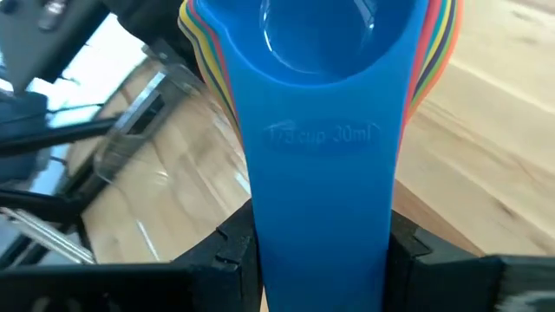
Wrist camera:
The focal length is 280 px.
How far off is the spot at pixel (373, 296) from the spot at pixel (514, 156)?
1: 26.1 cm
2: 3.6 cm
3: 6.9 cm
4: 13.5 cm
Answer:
1
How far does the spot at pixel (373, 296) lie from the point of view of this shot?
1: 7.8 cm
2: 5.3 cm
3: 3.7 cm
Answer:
1
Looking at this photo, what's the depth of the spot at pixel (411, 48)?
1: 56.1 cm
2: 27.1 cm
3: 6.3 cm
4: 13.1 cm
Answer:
3
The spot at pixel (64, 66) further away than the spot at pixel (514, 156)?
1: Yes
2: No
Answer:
1
